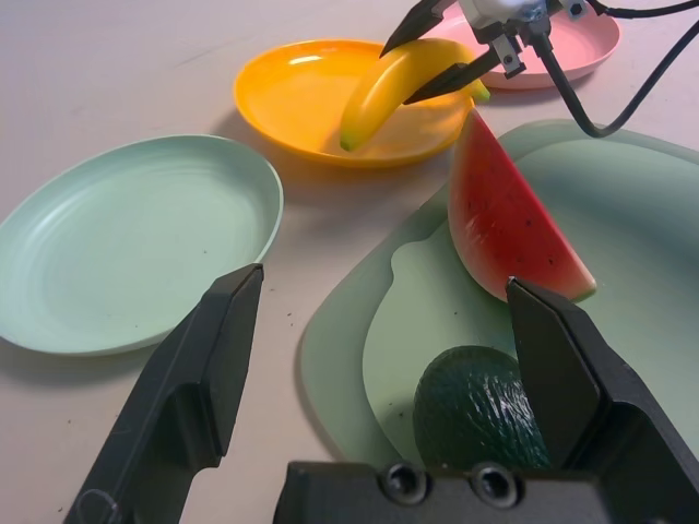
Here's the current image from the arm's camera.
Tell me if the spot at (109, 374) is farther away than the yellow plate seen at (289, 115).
no
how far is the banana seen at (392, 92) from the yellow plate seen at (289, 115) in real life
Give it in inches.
4.4 in
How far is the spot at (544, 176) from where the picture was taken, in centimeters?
30.7 cm
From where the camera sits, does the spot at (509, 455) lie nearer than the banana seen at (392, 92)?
yes
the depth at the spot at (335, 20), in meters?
0.513 m
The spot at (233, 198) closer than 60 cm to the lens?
yes
